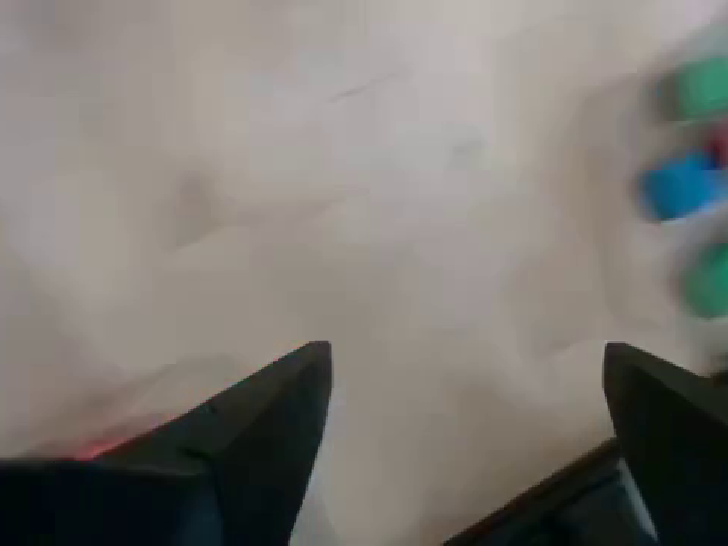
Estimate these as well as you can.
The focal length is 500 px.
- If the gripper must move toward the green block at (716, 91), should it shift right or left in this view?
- right
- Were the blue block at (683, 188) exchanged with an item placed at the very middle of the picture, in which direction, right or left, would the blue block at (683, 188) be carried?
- left
